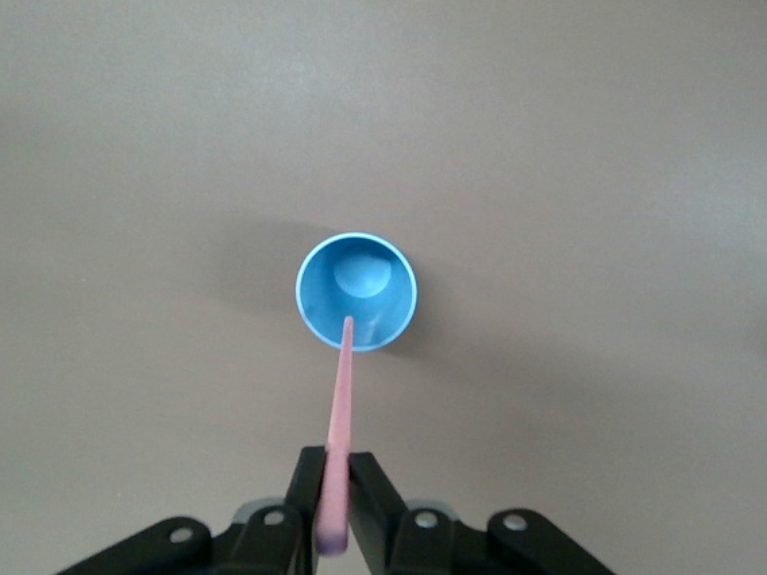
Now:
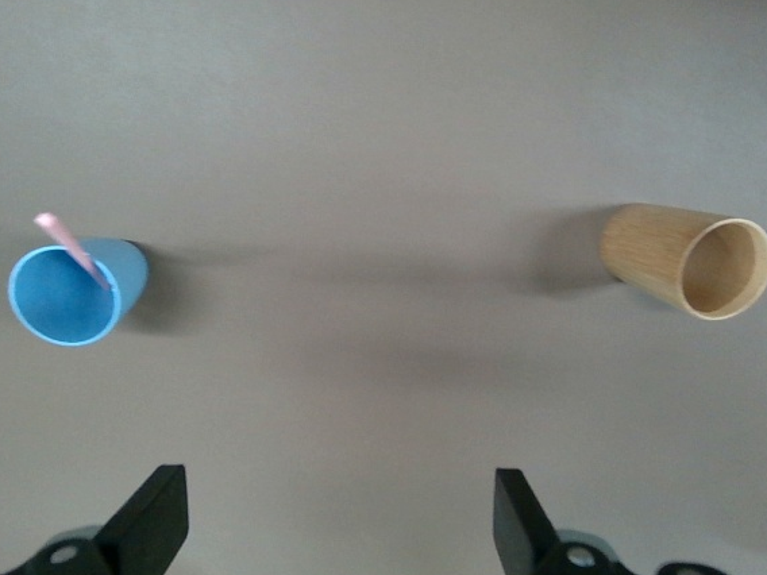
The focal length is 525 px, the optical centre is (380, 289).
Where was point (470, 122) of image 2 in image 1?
out of view
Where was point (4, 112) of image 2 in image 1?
[289, 82]
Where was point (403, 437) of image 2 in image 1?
[620, 511]
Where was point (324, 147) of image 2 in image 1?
[617, 173]
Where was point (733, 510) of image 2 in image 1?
out of view
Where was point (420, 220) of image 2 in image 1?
[701, 270]
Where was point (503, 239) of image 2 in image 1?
out of view
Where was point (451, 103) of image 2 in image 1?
out of view
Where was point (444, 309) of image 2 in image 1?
[703, 374]
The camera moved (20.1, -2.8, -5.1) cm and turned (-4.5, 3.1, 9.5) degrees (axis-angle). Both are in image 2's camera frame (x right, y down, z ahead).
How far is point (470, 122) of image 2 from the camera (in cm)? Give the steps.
Same point in image 1: out of view, so can't triangulate
Depth by eye: about 48.2 cm
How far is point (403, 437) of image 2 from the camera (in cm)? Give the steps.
Same point in image 1: (620, 511)
Lens distortion: small
Without the rotation = (620, 511) rotated by (4.5, -3.1, -9.5) degrees = (609, 422)
Disparity in x = 609 - 403 = 206 px
Pixels from centre = 609 - 380 = 229 px
Depth = (focal length * move right - pixels from centre * move ahead) / disparity = (525 * 20.1 - 229 * (-5.1)) / 206 = (10552.5 - (-1167.9)) / 206 = 11720.4 / 206 = 56.9 cm
